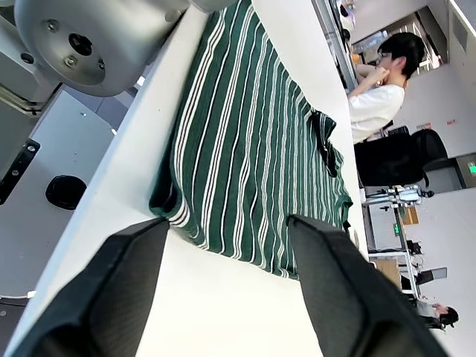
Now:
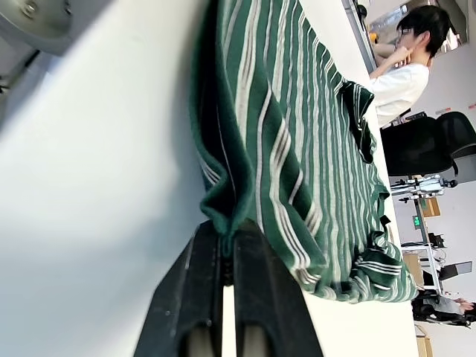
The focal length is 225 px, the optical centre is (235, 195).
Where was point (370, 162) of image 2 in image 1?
[336, 176]
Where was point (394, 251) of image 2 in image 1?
hidden
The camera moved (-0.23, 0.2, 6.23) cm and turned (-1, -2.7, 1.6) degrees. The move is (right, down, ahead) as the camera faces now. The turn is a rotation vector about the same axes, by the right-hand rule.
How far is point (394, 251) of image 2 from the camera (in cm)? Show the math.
Match in image 1: hidden, so can't triangulate
Estimated depth ≈ 32.9 cm
